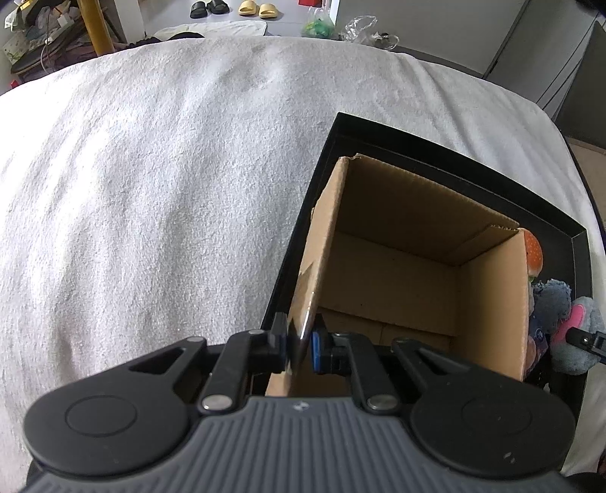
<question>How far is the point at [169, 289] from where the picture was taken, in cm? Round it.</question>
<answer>22cm or so.</answer>
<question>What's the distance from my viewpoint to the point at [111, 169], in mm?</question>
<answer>Depth: 274mm.</answer>
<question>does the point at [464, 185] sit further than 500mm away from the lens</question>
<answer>no</answer>
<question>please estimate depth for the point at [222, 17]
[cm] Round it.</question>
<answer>123cm, roughly.</answer>
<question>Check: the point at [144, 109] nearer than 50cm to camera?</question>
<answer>yes</answer>
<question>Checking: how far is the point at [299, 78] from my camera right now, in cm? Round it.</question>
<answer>The depth is 35cm.</answer>
